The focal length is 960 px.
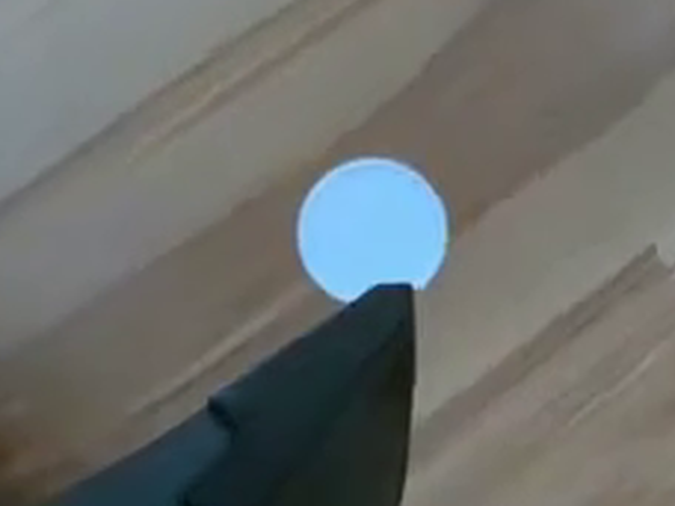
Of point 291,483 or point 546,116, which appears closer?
point 291,483

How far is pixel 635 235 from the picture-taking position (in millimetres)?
228

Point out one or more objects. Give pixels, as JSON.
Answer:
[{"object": "white-capped bottle", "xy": [368, 223]}]

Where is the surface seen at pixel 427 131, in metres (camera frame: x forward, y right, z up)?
(0.222, 0.021, 0.028)

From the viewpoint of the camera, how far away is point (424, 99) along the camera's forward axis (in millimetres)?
222

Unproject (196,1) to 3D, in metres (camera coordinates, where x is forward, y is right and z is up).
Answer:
(0.216, -0.030, 0.056)

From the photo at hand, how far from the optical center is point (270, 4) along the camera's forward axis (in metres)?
0.217

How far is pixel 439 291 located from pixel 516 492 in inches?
2.10

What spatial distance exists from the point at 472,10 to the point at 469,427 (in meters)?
0.099

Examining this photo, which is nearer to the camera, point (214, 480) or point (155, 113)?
point (214, 480)

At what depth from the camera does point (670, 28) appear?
0.729ft

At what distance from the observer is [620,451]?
0.769ft

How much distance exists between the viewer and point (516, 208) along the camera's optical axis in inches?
8.88

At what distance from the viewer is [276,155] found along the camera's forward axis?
0.221 m

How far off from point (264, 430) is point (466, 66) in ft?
0.532

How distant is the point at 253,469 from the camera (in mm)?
68

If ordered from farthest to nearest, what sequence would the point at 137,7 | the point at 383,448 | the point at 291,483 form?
the point at 137,7 > the point at 383,448 > the point at 291,483
